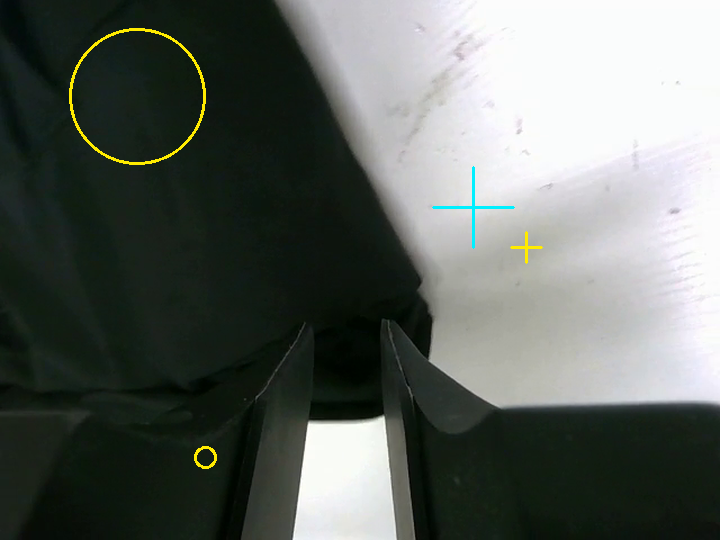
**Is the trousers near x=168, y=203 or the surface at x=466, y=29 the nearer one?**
surface at x=466, y=29

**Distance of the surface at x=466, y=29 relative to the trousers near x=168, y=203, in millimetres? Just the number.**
162

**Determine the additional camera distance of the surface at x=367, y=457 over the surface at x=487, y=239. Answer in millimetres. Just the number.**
78

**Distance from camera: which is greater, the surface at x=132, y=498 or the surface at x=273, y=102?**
surface at x=273, y=102

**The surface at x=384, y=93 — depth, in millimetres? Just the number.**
179

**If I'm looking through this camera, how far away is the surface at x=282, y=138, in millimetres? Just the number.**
198

